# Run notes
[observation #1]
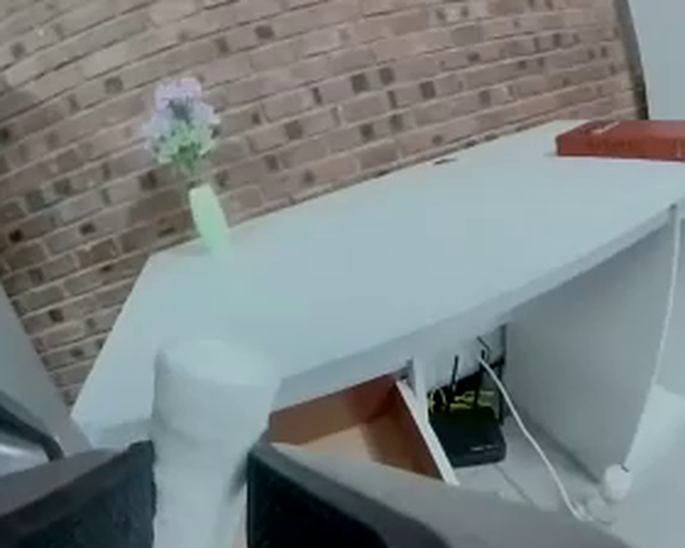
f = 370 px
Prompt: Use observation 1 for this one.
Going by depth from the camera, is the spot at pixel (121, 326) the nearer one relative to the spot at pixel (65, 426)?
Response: yes

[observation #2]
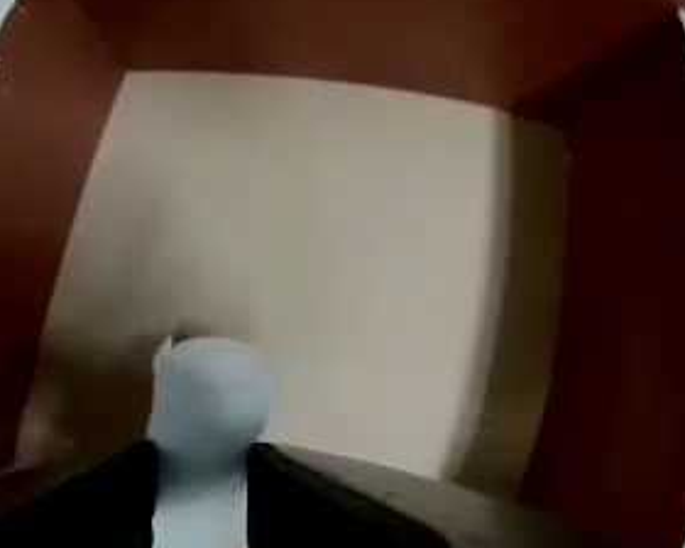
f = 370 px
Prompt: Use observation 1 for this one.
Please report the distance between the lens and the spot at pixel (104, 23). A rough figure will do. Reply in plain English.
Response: 627 mm.

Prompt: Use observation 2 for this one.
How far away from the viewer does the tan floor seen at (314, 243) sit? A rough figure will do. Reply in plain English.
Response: That's 205 mm.

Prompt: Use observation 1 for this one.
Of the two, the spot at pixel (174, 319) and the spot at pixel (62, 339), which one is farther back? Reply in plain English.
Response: Farther: the spot at pixel (62, 339)

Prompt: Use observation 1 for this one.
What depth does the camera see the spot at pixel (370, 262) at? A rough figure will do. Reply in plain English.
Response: It's roughly 530 mm from the lens.

